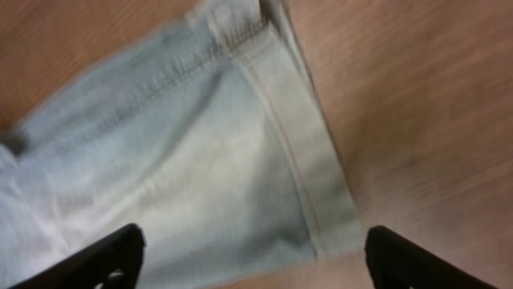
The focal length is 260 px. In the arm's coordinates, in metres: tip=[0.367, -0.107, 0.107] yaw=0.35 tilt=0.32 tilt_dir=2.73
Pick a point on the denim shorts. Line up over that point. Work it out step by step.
Denim shorts: at (200, 160)
Going straight down, the gripper lands at: (289, 157)
Offset right in the image ≈ -0.076 m
Offset up in the image ≈ -0.008 m
Image right, in the arm's axes = (cos(yaw), sin(yaw)) = (cos(0.35), sin(0.35)) = (0.939, 0.343)
Image up, in the arm's axes = (-sin(yaw), cos(yaw)) = (-0.343, 0.939)
Move = offset right · image right + offset up · image up = -0.076 · (0.939, 0.343) + (-0.008) · (-0.343, 0.939) = (-0.069, -0.034) m
Goal = tip + move = (0.367, -0.107) + (-0.069, -0.034) = (0.298, -0.141) m
Length of the move = √((-0.069)² + (-0.034)²) = 0.077 m
Lined up before moving (within 0.02 m)? 0.077 ≥ 0.02, so no
